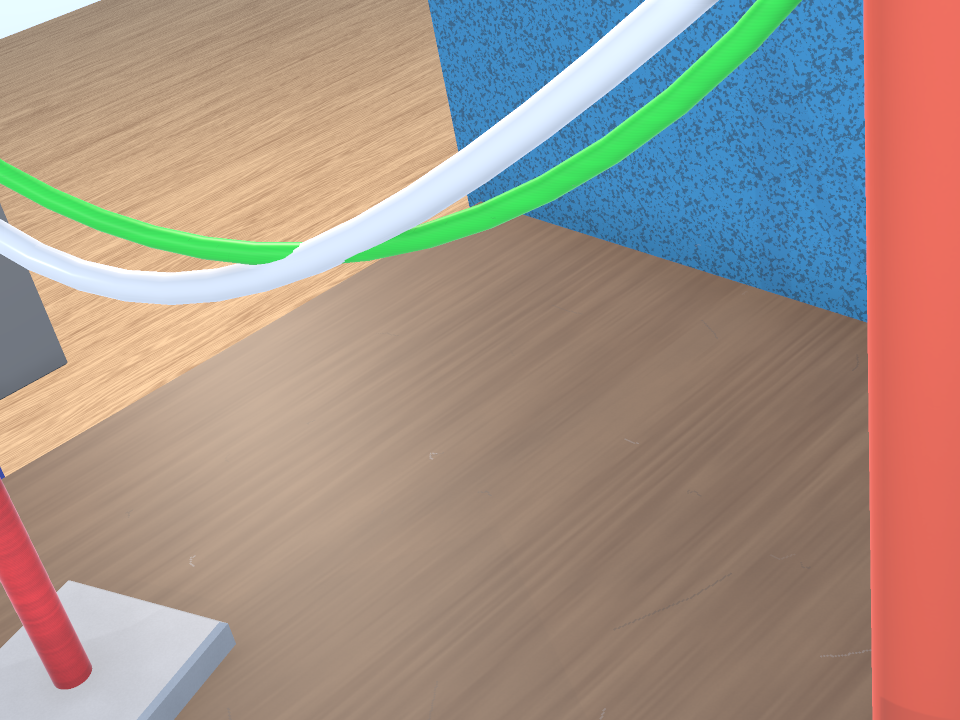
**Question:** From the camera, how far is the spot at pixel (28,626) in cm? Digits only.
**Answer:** 44.4

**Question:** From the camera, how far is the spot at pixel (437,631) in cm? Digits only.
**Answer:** 47.3

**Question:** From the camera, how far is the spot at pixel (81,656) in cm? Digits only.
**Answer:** 46.0

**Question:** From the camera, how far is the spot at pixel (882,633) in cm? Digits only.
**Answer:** 25.8

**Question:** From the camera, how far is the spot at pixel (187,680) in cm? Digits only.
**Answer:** 46.1

